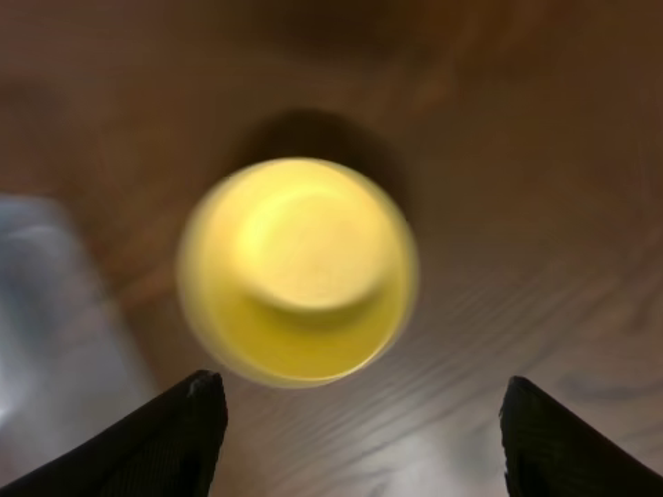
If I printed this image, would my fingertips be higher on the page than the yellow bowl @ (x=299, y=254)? No.
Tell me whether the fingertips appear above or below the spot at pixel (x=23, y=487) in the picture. Above.
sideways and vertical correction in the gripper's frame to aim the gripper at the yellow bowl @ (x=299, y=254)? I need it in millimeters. 38 mm left, 50 mm down.
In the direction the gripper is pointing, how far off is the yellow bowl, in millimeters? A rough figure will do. 181 mm.
